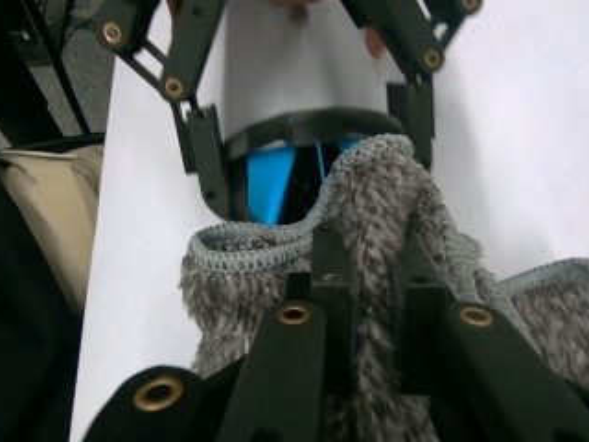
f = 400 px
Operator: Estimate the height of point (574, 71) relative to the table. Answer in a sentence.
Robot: Its height is 0 mm.
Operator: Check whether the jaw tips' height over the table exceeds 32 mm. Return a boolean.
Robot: True
